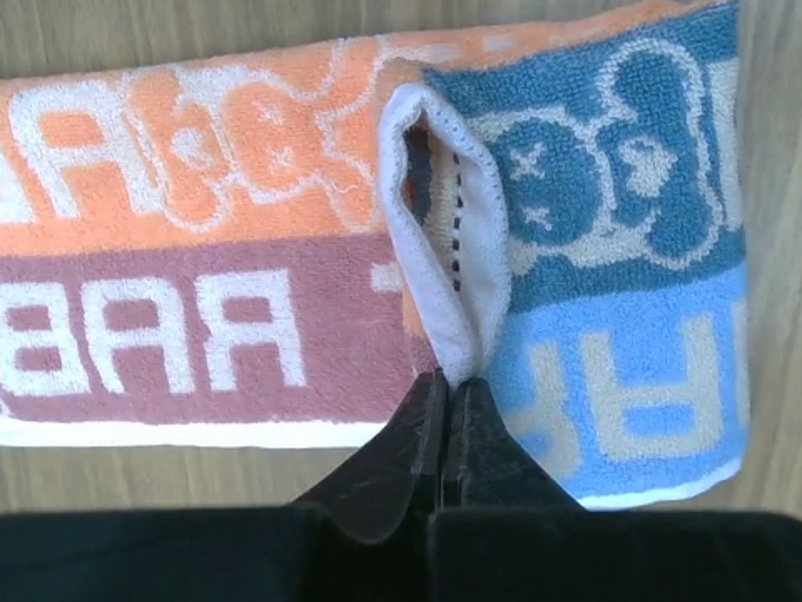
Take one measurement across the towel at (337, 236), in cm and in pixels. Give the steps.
Physical size ≈ 13.0 cm
Edges: (332, 42), (344, 445)
Size in pixels = sqrt((344 - 332)^2 + (445 - 42)^2) = 403 px
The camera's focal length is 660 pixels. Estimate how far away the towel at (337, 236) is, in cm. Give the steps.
Depth = focal length * physical size / size in pixels = 660 * 13.0 / 403 = 21.3 cm
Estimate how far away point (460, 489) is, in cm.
8.3
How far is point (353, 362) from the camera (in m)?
0.216
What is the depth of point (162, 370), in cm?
22.5
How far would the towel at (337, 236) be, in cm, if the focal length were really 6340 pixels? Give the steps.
Depth = focal length * physical size / size in pixels = 6340 * 13.0 / 403 = 204.5 cm
